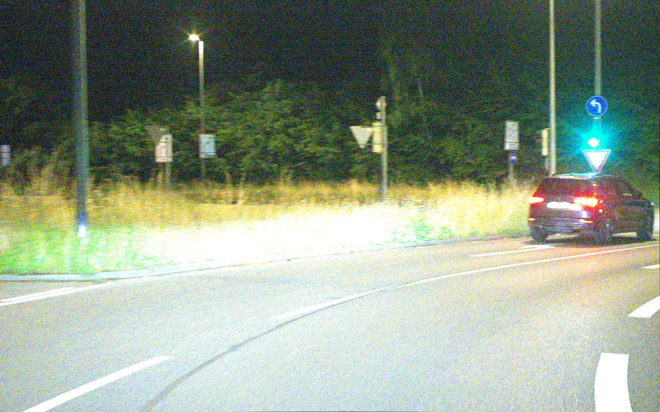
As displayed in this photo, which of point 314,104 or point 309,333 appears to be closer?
point 309,333

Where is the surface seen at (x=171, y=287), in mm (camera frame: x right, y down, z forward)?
(-2027, 1100, 15261)

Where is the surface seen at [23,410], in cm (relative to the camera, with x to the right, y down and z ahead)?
(-192, 131, 744)

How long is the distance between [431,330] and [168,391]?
4228 mm

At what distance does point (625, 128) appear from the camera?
62.0 m

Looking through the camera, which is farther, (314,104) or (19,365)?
(314,104)

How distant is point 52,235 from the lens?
16161mm

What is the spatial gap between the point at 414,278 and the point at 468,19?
6335 centimetres

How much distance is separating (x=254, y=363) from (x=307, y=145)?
6445 cm

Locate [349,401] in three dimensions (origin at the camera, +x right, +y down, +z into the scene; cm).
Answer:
(15, 137, 812)

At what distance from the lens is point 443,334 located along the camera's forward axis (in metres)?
11.7

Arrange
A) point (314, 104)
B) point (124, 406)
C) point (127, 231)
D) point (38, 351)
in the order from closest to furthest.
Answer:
point (124, 406) → point (38, 351) → point (127, 231) → point (314, 104)

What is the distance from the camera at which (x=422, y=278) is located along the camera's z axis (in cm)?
1772

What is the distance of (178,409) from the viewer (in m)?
7.64

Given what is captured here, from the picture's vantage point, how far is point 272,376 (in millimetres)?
8945

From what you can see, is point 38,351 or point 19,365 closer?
point 19,365

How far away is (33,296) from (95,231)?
299cm

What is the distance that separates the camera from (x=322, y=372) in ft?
30.6

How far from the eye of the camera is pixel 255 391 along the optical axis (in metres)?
8.44

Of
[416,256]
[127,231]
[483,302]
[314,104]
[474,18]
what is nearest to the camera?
[483,302]

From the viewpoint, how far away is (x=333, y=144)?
241 ft

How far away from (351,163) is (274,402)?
6519cm

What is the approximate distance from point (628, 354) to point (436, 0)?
192 feet
